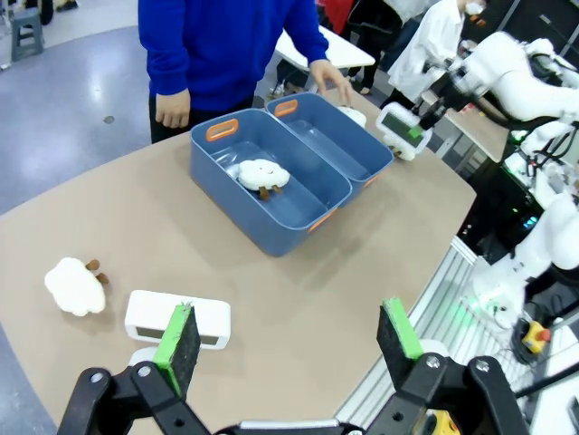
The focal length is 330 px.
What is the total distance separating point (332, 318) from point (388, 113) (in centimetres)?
51.7

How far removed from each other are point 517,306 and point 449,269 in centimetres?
25.8

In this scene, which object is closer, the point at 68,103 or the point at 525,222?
the point at 68,103

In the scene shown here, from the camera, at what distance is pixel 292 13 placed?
0.77 m

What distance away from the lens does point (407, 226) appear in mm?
743

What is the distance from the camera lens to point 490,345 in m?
0.79

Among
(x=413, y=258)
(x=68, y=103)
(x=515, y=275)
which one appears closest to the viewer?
(x=413, y=258)

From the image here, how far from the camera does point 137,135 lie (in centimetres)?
184.1

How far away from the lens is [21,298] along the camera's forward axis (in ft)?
1.19

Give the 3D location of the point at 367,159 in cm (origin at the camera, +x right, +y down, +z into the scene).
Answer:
(19.5, -15.7, 78.7)

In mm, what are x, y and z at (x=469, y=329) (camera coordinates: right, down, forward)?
(515, 305, 807)

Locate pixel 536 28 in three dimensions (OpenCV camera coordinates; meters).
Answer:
(3.102, -2.423, 2.711)

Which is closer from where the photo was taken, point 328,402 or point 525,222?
point 328,402

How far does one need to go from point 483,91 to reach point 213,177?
59.5cm

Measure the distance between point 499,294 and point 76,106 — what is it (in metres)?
2.53

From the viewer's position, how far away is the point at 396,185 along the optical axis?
828mm

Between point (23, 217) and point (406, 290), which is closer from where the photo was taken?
point (23, 217)

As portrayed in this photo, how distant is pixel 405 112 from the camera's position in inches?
29.55

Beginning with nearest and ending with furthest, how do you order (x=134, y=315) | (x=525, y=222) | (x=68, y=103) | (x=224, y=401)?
(x=134, y=315) < (x=224, y=401) < (x=68, y=103) < (x=525, y=222)

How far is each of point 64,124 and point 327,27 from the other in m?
1.89

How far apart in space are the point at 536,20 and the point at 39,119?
5.17 metres

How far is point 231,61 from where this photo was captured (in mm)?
724

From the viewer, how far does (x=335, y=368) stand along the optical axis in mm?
476
